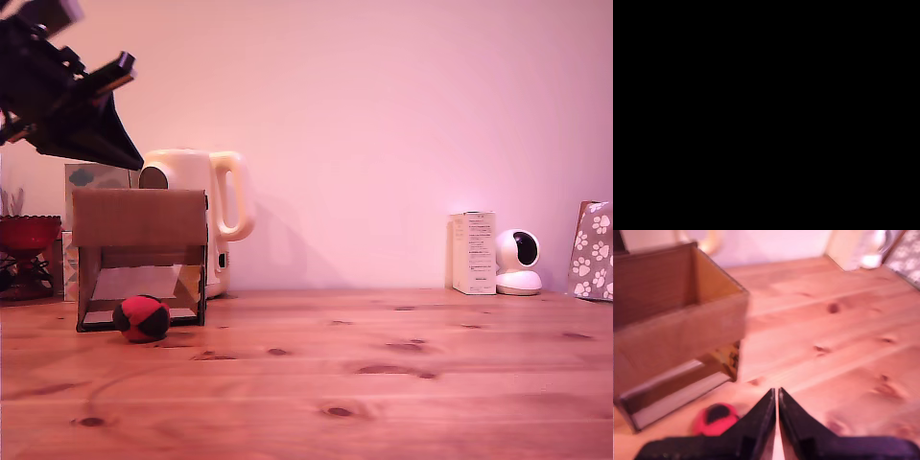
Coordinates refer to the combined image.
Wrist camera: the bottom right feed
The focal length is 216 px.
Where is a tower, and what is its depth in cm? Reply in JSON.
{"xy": [675, 321], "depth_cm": 17.8}
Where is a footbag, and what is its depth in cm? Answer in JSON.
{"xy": [716, 419], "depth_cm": 26.9}
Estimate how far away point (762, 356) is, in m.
0.381
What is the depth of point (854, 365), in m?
0.401
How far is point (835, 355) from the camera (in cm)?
40.9
